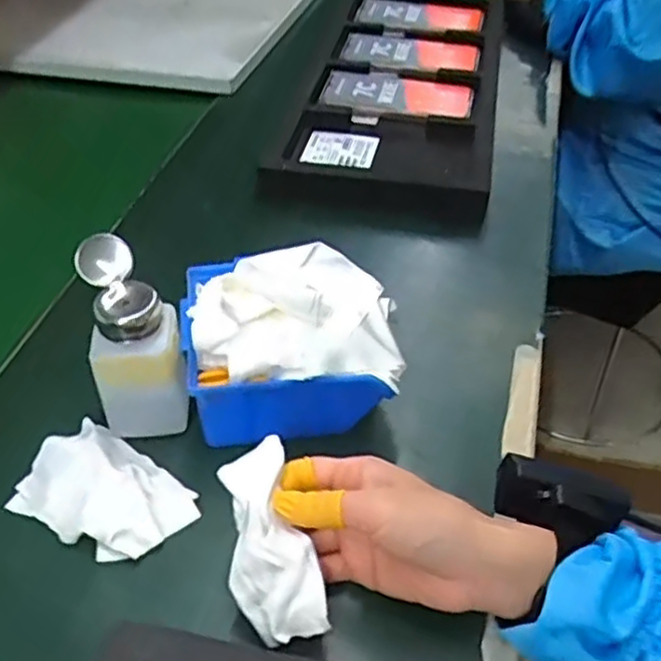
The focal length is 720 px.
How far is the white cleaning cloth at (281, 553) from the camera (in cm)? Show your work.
Edge pixels: (240, 456), (290, 640)
Real span parallel to the image plane ≈ 10.1 cm
Span in the image = √((290 - 240)² + (640 - 456)²) = 191 px
Distance = focal length × real span / span in the image = 720 × 10.1 / 191 = 38.1 cm
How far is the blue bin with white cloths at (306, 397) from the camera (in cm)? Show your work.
Edge pixels: (188, 389), (395, 390)
Real span parallel to the image plane ≈ 14.2 cm
Span in the image = √((395 - 188)² + (390 - 389)²) = 207 px
Distance = focal length × real span / span in the image = 720 × 14.2 / 207 = 49.4 cm
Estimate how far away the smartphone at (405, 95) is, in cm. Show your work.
Edge pixels: (322, 89), (472, 102)
Real span parallel to the image plane ≈ 16.6 cm
Span in the image = √((472 - 322)² + (102 - 89)²) = 151 px
Distance = focal length × real span / span in the image = 720 × 16.6 / 151 = 79.2 cm
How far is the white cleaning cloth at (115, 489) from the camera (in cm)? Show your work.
Edge pixels: (44, 439), (186, 527)
Real span parallel to the image plane ≈ 10.3 cm
Span in the image = √((186 - 44)² + (527 - 439)²) = 167 px
Distance = focal length × real span / span in the image = 720 × 10.3 / 167 = 44.4 cm
